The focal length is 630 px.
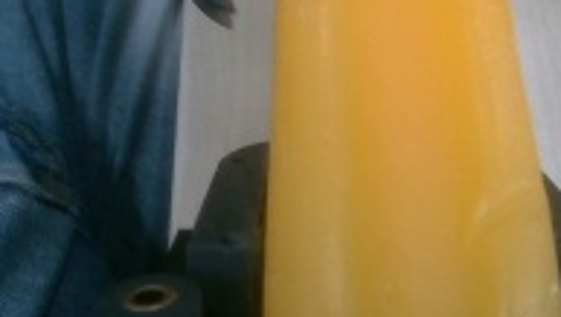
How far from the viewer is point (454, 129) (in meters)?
0.07

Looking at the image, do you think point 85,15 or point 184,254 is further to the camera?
point 85,15

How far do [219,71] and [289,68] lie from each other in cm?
13.8

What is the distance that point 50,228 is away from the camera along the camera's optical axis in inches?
11.09

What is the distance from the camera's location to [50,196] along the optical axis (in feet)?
0.93

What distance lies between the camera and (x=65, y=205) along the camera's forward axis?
28.6 centimetres

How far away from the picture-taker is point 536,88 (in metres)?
0.20

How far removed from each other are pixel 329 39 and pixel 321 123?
0.01 m

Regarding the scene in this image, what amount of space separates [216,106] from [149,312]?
14.6 cm

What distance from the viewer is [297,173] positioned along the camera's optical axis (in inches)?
2.81

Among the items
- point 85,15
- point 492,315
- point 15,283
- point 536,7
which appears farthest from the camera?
point 85,15

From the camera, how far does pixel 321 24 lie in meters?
0.08

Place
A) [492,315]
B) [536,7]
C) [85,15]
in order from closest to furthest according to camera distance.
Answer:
[492,315] < [536,7] < [85,15]

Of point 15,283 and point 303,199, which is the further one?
point 15,283

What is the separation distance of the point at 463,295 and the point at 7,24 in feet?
0.98

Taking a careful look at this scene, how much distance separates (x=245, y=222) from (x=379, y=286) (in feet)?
0.06

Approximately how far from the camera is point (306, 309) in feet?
0.22

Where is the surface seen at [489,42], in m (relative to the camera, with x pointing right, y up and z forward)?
(0.026, 0.014, 0.076)

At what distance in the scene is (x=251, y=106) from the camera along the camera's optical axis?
206mm

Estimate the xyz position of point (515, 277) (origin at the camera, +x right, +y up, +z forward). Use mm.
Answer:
(25, -13, 66)

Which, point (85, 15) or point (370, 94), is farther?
point (85, 15)

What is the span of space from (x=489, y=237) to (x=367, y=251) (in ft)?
0.04

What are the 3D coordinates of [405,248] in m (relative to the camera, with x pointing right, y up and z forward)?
(0.013, -0.010, 0.067)
